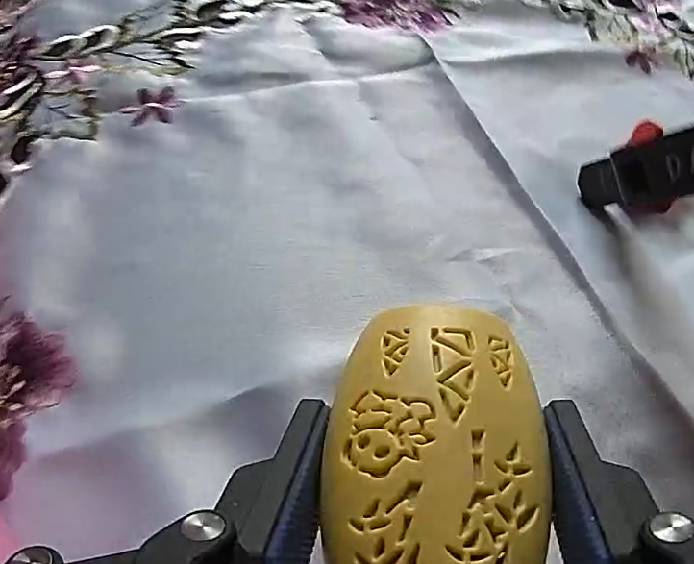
Of the white embroidered cloth at (273, 199) and the yellow carved egg at (435, 487), the one sitting further away is the white embroidered cloth.
The camera sees the surface at (528, 8) at a depth of 12.7 inches.
The distance separating the white embroidered cloth at (273, 199) and the yellow carved egg at (435, 487) is roughly 5.4 inches.
